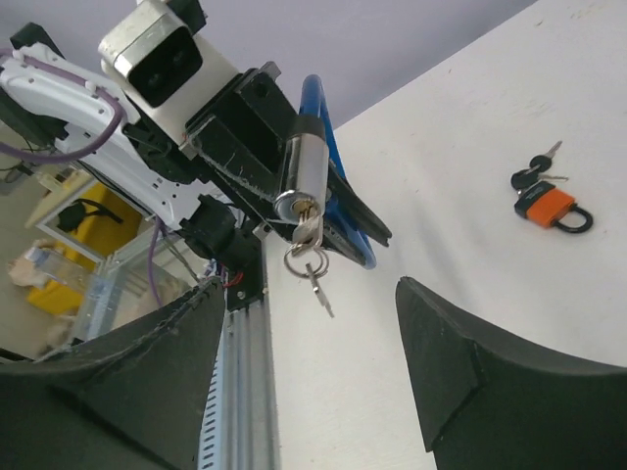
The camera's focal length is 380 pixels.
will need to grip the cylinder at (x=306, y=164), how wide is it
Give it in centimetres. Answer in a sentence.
Measured across, the cylinder at (x=306, y=164) comes to 2.2 cm.
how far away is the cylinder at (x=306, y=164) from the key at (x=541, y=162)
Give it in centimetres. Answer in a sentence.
The key at (x=541, y=162) and the cylinder at (x=306, y=164) are 40.0 cm apart.
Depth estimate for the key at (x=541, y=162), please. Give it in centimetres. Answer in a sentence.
The estimated depth of the key at (x=541, y=162) from the camera is 46.1 cm.
